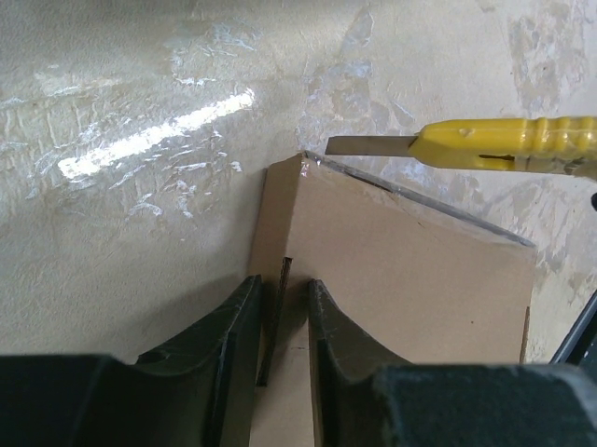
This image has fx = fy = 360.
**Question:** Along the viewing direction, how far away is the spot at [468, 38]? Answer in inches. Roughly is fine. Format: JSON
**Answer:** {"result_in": 10}

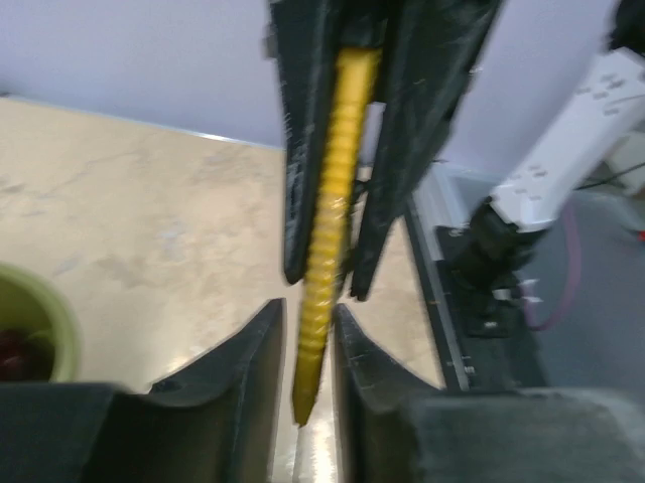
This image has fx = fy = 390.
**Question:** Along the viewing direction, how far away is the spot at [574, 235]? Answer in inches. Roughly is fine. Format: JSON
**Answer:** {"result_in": 30}

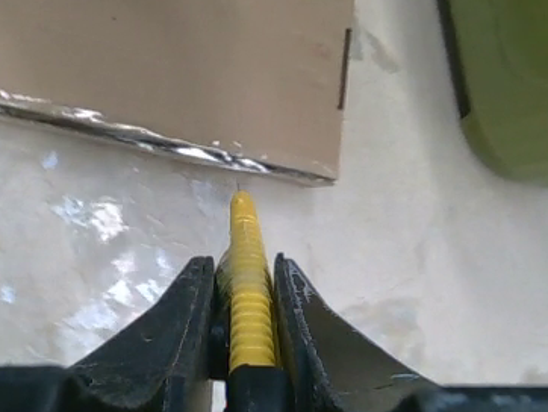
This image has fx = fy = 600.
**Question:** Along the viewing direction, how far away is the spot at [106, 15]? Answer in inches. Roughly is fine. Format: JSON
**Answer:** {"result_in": 11}

